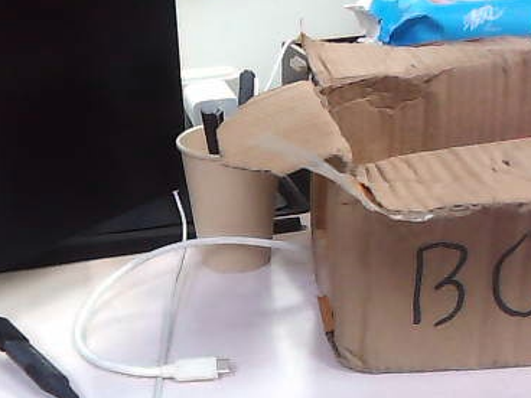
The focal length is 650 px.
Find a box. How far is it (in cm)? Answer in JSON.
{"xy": [475, 205], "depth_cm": 25.1}
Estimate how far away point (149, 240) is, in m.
0.52
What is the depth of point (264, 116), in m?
0.34
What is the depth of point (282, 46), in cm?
64.3
